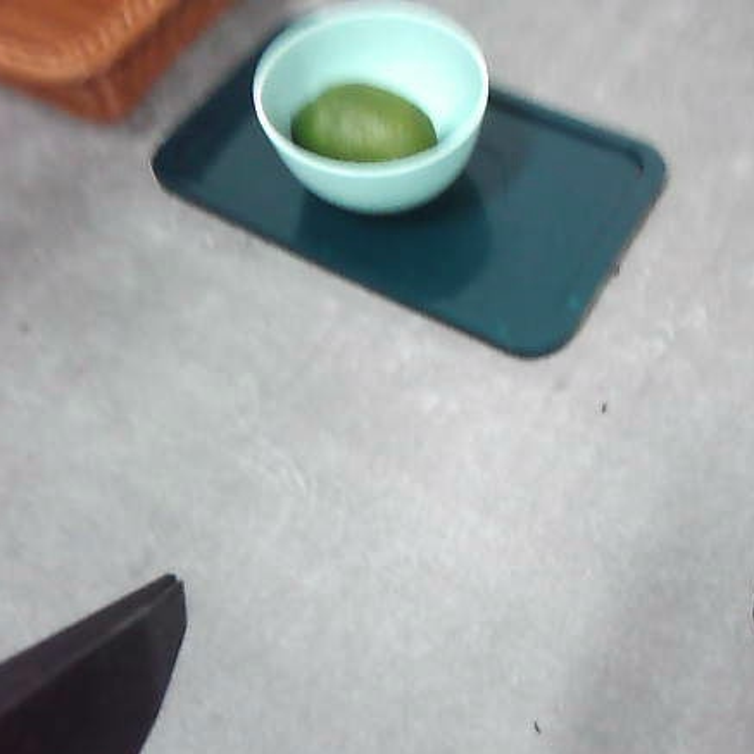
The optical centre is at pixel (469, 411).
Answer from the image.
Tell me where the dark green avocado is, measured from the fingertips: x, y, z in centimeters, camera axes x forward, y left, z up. 27.8, 5.6, 17.7
